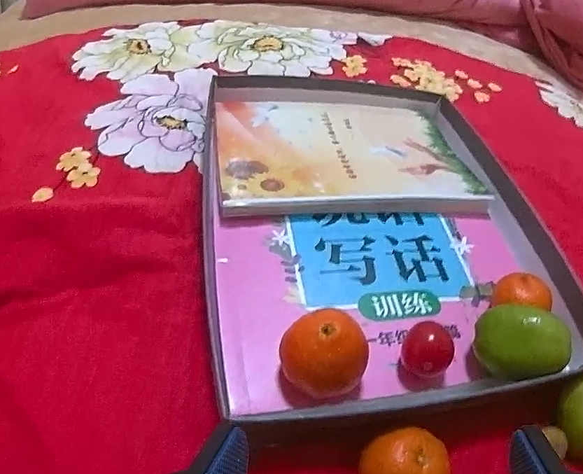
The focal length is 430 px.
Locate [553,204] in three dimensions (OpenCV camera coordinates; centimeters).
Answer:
(22.9, -3.7, 33.3)

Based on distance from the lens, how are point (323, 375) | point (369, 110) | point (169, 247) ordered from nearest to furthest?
point (323, 375), point (169, 247), point (369, 110)

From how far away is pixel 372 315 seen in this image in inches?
9.20

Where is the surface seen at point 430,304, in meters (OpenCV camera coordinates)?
(0.082, 0.039, 0.243)

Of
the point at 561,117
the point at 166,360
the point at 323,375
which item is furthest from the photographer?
the point at 561,117

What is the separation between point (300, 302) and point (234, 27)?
0.390 m

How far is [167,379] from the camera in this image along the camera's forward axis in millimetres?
197

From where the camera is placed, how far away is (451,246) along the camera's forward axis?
0.282 meters

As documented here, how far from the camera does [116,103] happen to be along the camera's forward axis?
350 millimetres

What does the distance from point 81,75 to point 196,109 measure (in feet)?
0.470

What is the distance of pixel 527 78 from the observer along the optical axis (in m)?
0.529

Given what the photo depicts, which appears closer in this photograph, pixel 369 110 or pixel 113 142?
pixel 113 142

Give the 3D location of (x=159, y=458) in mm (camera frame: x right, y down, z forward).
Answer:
(-63, 93, 167)

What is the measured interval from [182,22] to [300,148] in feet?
0.955

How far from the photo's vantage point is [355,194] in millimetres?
285

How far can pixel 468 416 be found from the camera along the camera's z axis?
7.76 inches

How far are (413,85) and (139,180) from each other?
0.311 meters

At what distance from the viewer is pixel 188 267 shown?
24.5 cm

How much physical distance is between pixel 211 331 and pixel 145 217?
0.362 ft

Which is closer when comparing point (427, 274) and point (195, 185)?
point (427, 274)

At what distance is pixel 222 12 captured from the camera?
590 millimetres

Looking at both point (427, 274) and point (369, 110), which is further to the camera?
point (369, 110)

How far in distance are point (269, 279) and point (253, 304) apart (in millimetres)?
20
